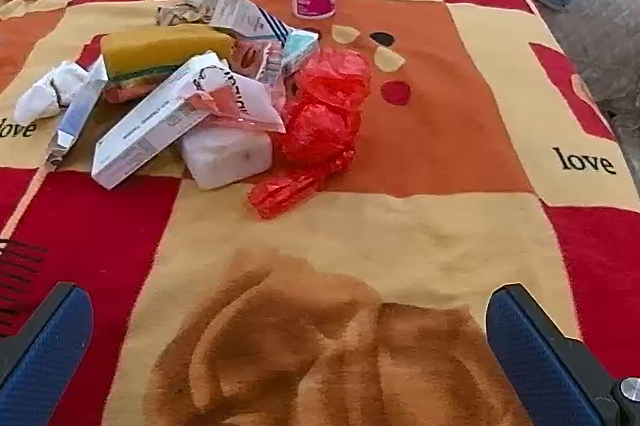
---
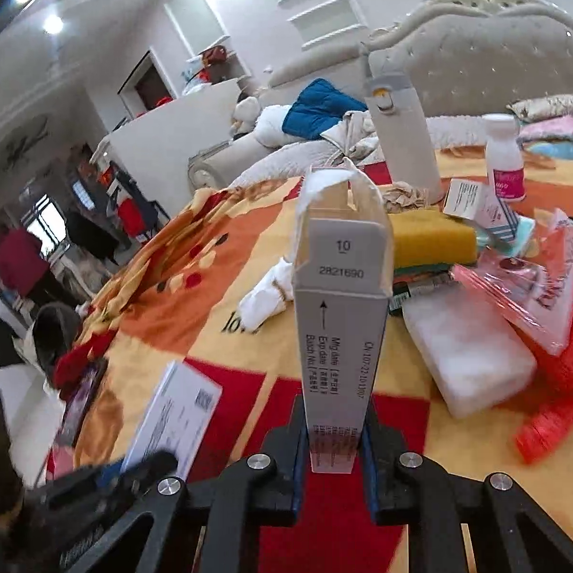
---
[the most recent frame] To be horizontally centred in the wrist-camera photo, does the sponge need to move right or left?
left
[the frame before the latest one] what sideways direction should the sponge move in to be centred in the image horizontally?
right
